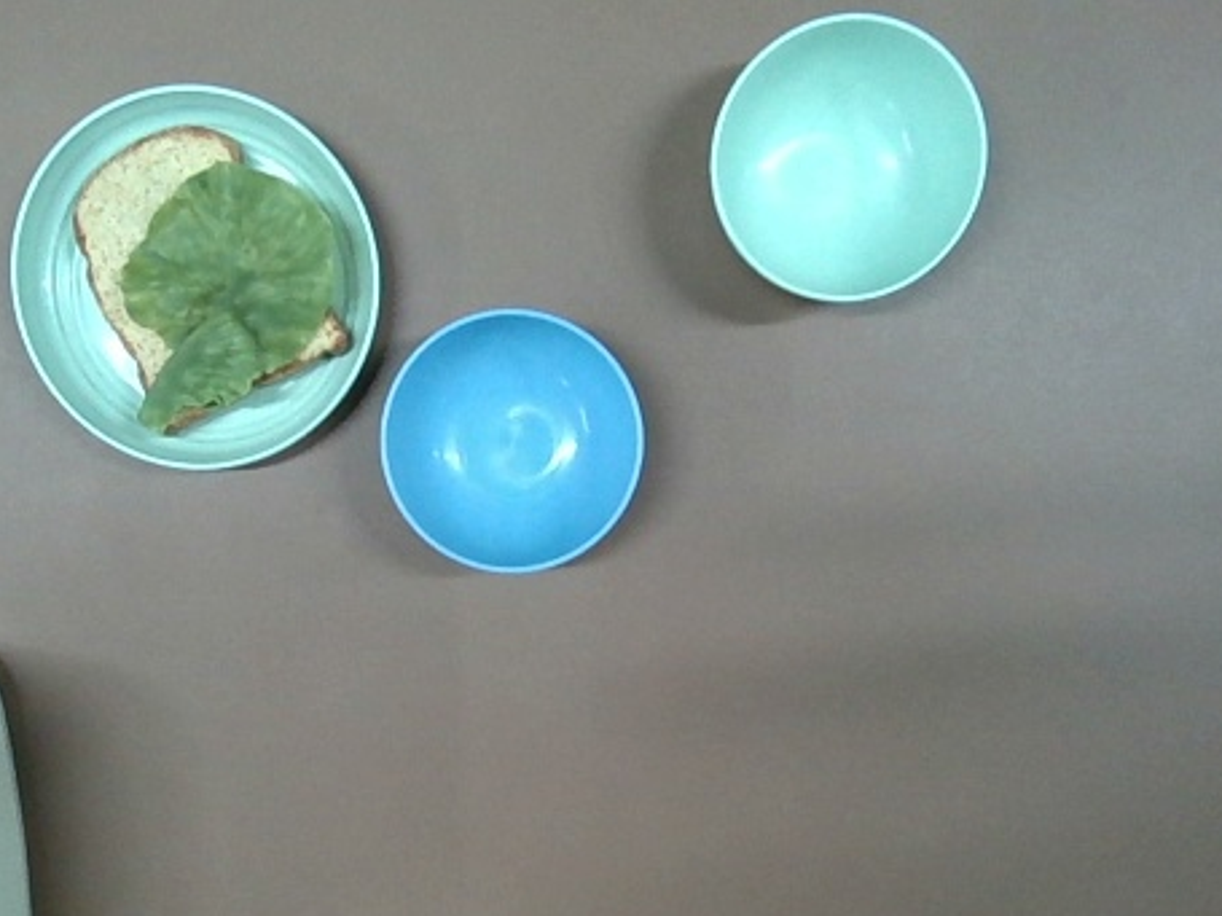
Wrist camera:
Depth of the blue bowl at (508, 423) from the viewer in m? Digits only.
0.576

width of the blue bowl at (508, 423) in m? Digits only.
0.135

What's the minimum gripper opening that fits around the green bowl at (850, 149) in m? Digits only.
0.133

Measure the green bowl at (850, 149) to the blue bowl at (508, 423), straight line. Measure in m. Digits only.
0.231

